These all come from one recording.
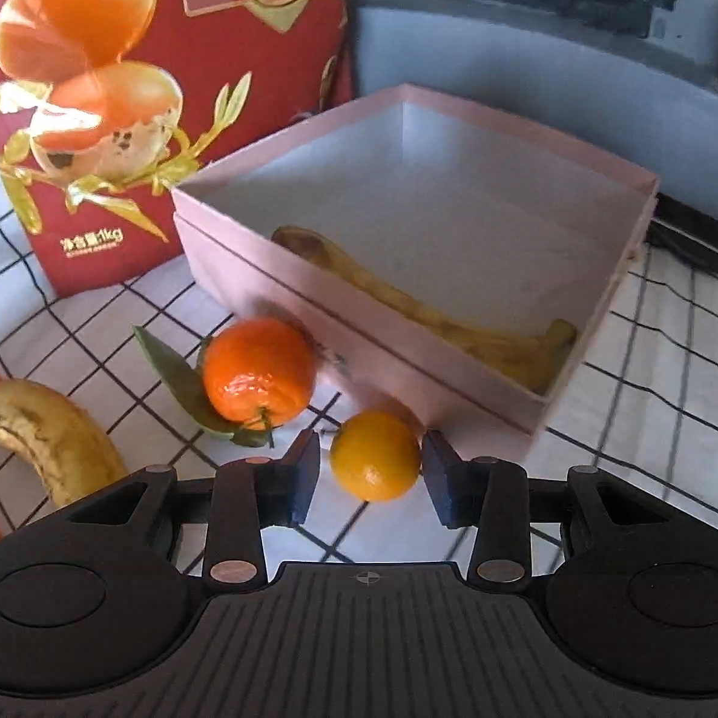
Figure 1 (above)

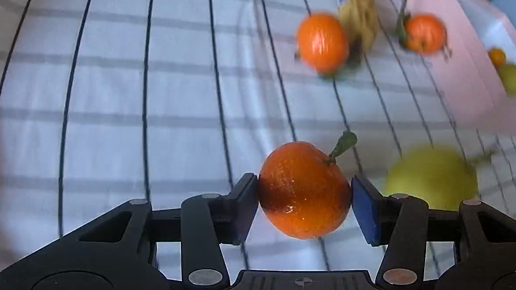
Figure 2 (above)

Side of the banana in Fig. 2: right.
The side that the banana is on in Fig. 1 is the left.
